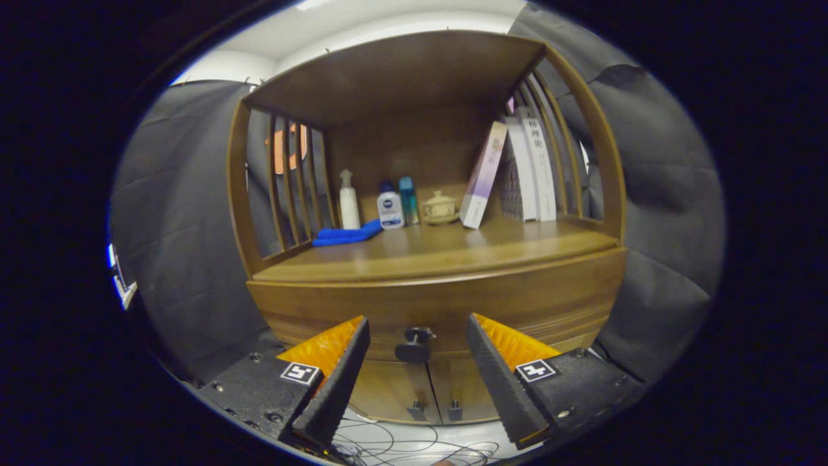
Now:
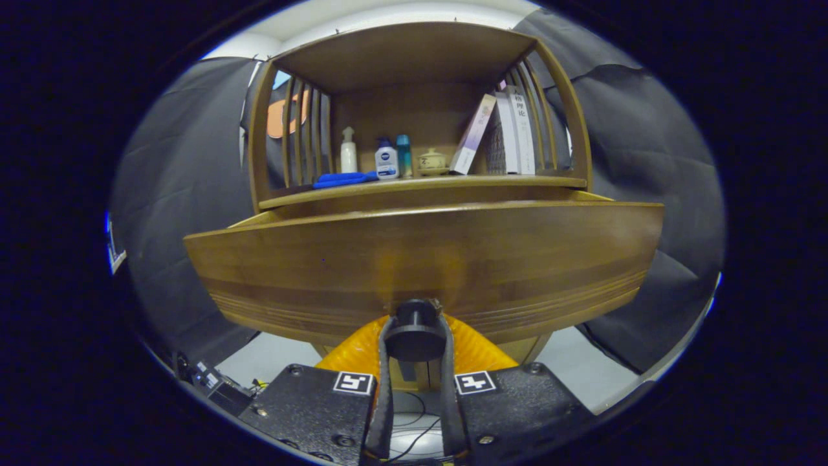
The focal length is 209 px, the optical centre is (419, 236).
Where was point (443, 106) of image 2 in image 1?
[448, 136]
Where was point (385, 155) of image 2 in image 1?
[388, 203]
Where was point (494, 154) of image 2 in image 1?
[509, 195]
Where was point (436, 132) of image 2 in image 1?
[443, 168]
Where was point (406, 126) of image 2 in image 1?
[409, 163]
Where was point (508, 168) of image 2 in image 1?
[526, 214]
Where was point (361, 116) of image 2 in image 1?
[358, 153]
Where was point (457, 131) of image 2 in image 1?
[465, 166]
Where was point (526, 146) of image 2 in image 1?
[545, 185]
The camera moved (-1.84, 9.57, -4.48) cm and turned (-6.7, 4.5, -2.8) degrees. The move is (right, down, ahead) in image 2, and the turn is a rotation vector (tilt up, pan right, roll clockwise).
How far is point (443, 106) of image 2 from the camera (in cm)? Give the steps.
Match in image 1: (448, 136)
Lens distortion: too large to triangulate
Depth by eye ≈ 53.3 cm
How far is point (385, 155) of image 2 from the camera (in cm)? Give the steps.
Match in image 1: (388, 203)
Lens distortion: too large to triangulate
Depth by eye ≈ 56.9 cm
